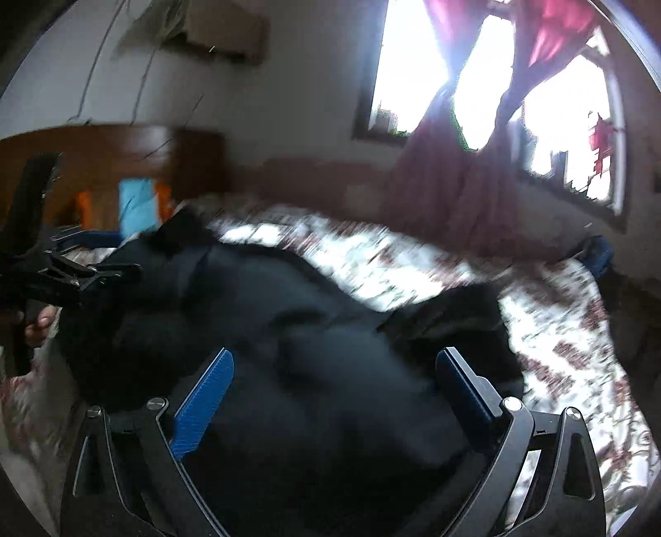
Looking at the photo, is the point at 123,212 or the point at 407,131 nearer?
the point at 123,212

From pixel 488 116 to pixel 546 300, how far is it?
0.919m

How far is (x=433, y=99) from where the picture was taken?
94.5 cm

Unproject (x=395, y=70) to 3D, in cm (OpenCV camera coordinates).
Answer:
(33.6, -110.9, 98.0)

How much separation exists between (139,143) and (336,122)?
0.996m

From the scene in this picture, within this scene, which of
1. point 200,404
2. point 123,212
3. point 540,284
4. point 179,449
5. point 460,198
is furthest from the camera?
point 460,198

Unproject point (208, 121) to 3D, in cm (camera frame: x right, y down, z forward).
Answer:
(-74.3, -94.2, 117.9)

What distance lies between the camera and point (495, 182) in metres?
0.924

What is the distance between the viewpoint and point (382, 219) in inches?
47.32

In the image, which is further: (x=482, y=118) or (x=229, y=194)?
(x=229, y=194)

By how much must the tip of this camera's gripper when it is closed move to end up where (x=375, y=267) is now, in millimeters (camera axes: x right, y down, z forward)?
(112, -65, 533)

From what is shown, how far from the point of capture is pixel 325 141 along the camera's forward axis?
1199 mm

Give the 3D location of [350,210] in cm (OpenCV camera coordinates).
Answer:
(9.3, -34.1, 125.2)

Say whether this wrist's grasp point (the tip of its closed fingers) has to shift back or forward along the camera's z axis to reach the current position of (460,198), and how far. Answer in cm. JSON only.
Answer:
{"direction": "forward", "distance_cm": 88.0}

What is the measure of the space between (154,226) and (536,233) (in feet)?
5.690

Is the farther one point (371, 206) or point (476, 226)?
point (371, 206)

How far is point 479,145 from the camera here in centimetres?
96.4

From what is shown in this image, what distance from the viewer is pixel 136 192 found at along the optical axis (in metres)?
0.764

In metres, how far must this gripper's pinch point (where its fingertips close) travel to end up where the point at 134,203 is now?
1.046

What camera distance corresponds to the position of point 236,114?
1.265 meters

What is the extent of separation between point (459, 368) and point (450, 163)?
3.795 feet

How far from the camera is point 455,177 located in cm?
99.0

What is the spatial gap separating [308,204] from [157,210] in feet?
2.527

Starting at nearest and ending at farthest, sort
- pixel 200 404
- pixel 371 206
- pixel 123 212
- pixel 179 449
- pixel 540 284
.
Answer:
pixel 179 449 → pixel 200 404 → pixel 123 212 → pixel 540 284 → pixel 371 206

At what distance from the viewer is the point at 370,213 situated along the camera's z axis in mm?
1225

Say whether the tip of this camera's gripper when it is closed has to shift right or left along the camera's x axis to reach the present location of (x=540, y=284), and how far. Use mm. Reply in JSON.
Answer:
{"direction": "right", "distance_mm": 881}

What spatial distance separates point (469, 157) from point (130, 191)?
148.6 centimetres
